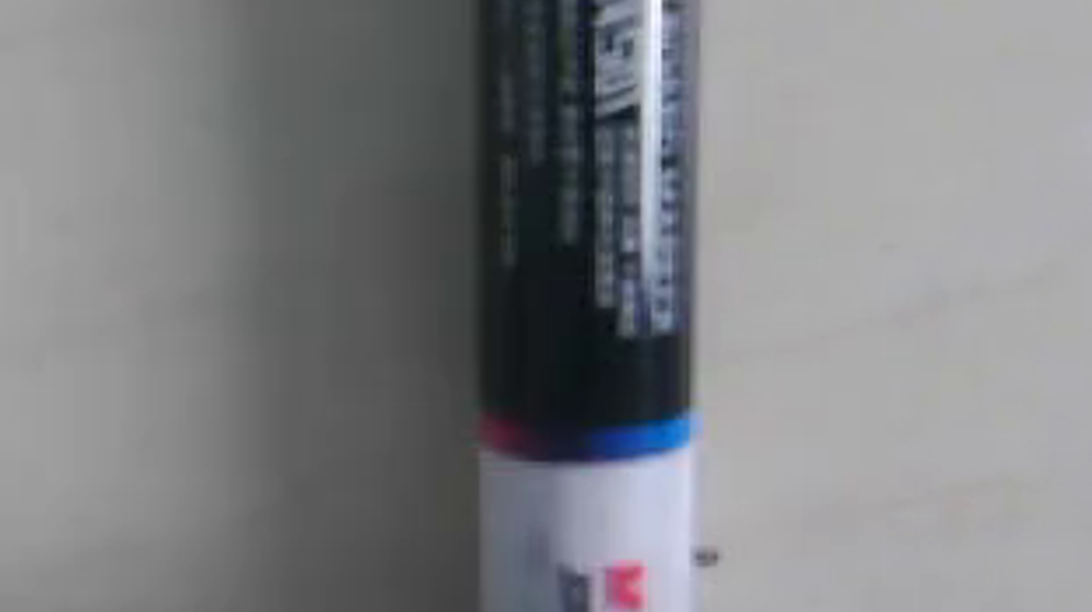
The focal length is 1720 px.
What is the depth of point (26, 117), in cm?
12.2
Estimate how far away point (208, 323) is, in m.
0.127
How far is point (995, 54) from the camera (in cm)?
12.9
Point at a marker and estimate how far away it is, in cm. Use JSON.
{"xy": [589, 281], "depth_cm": 11.2}
